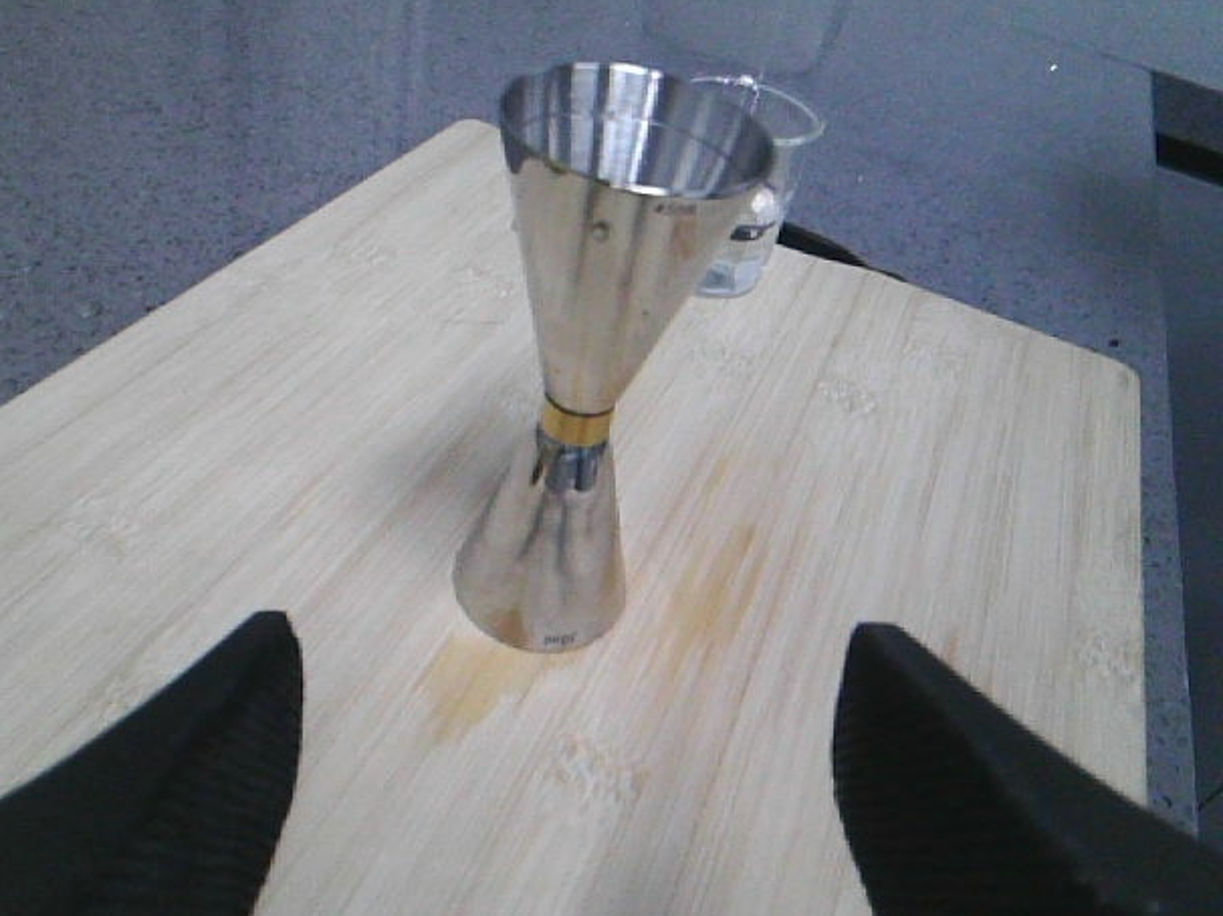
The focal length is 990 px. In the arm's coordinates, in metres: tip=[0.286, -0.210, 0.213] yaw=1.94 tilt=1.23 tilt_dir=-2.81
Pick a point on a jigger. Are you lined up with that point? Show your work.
Jigger: at (638, 166)
Going straight down, the gripper lands: below the image
Gap right in the image ≈ 0.010 m
Gap up in the image ≈ 0.102 m
Image right, in the arm's axes = (cos(yaw), sin(yaw)) = (cos(1.94), sin(1.94)) = (-0.361, 0.933)
Image up, in the arm's axes = (-sin(yaw), cos(yaw)) = (-0.933, -0.361)
Move = gap right × image right + gap up × image up = 0.010 × (-0.361, 0.933) + 0.102 × (-0.933, -0.361) = (-0.099, -0.027) m
Goal = tip + move = (0.286, -0.210) + (-0.099, -0.027) = (0.187, -0.237) m
Distance to move = √((-0.099)² + (-0.027)²) = 0.103 m
Lined up (within 0.02 m)? 0.103 ≥ 0.02, so no
